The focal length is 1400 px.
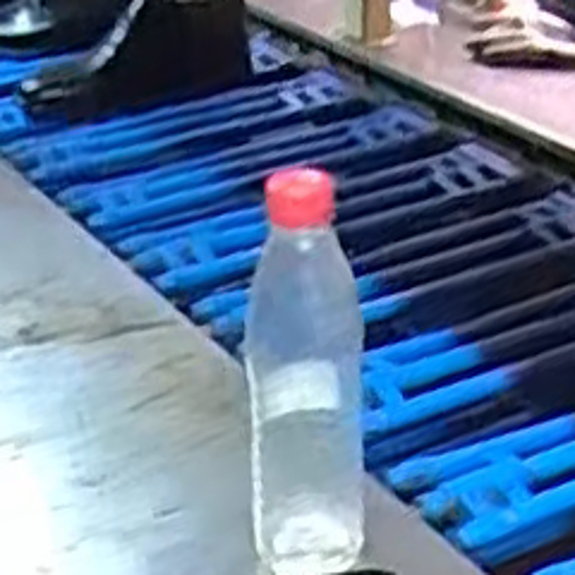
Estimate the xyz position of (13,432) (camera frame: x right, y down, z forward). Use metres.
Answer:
(-0.179, 0.095, 0.915)

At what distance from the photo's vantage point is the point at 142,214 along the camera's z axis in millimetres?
1373

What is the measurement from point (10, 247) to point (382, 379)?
347 millimetres

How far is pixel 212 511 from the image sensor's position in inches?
32.19

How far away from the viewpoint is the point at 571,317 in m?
1.133

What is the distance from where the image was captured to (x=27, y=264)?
3.750 feet

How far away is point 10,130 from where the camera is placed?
161.3 centimetres

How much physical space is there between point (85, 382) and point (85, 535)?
0.582 ft

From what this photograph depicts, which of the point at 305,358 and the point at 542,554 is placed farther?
the point at 542,554

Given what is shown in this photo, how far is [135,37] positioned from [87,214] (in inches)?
13.76

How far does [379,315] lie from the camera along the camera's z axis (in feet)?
3.809

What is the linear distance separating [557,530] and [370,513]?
0.541 ft

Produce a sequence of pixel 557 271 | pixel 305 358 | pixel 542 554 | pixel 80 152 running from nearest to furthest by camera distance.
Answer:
pixel 305 358, pixel 542 554, pixel 557 271, pixel 80 152

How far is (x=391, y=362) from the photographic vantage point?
1.071m

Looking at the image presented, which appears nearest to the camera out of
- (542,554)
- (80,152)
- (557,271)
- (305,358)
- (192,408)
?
(305,358)

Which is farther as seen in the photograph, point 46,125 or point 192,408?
point 46,125

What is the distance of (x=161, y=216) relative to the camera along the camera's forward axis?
1359mm

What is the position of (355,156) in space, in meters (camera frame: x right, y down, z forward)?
(0.072, -0.136, 1.484)

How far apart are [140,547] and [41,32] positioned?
117.8 centimetres

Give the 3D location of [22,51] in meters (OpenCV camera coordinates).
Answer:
(-0.343, -0.304, 1.846)

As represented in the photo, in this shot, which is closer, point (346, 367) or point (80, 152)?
point (346, 367)

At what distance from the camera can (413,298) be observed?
1.181 m

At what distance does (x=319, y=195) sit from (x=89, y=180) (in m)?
0.814
